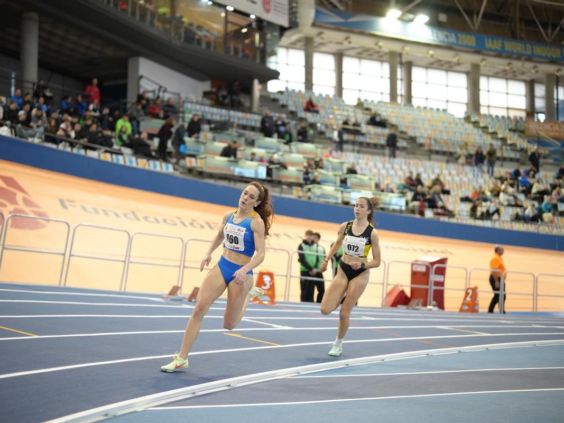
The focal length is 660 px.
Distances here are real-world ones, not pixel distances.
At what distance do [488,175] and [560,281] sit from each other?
13785mm

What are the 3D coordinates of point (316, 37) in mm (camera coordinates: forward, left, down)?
(43683, -2264, -11492)

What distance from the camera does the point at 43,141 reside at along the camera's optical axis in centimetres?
1850

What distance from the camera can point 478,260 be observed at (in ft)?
80.2

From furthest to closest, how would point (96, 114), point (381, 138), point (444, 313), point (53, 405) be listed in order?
1. point (381, 138)
2. point (96, 114)
3. point (444, 313)
4. point (53, 405)

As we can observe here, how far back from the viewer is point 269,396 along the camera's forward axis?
5.37 meters

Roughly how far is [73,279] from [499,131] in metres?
37.0

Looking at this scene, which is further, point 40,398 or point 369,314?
point 369,314

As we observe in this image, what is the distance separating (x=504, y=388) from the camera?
20.4 ft

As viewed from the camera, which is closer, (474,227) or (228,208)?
(228,208)

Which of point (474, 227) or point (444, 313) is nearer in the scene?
point (444, 313)

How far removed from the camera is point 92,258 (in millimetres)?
13390

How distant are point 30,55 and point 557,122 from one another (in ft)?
115

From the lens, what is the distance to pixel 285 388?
226 inches

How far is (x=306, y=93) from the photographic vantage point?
39133 millimetres

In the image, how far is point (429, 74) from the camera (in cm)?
5097

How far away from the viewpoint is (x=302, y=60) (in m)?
47.2

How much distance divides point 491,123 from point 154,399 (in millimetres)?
43613

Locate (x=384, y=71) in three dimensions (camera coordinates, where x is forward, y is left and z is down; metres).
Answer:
(49.96, -7.68, -10.53)

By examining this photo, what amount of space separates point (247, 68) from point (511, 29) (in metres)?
26.1

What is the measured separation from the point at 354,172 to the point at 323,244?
280 inches

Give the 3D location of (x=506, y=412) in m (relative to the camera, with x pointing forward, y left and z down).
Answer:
(5.01, -1.68, 1.51)

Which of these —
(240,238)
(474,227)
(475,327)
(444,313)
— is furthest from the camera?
(474,227)
